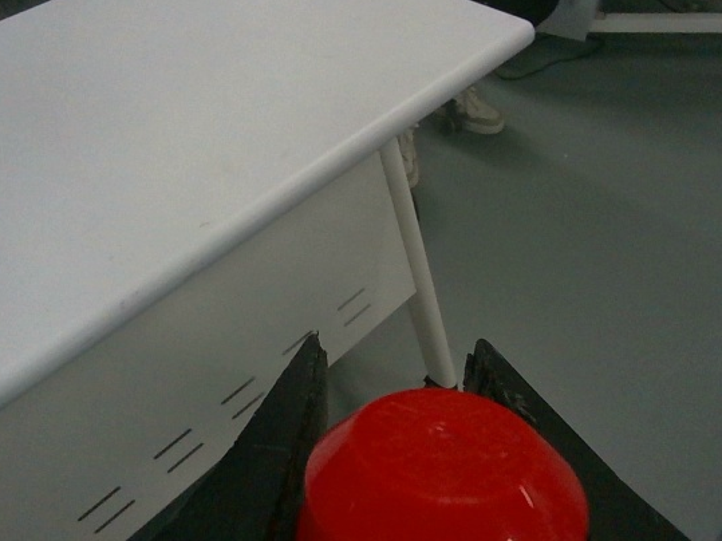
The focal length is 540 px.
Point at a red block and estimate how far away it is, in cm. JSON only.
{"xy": [440, 469], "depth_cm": 6.1}
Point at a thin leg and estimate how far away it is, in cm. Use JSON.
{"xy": [418, 273], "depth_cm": 81.5}
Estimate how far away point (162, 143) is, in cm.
44.3
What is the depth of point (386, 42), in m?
0.505
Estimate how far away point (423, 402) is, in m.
0.074
